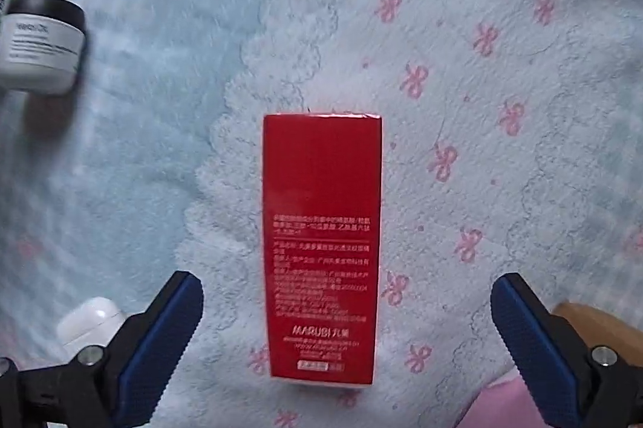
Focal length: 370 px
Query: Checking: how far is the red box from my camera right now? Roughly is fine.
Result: 12 centimeters
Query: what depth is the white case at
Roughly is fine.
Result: 15 centimeters
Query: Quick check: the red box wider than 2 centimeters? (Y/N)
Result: Y
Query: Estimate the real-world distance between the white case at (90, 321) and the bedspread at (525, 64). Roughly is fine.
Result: 26 centimeters
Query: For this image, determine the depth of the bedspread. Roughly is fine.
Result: 16 centimeters
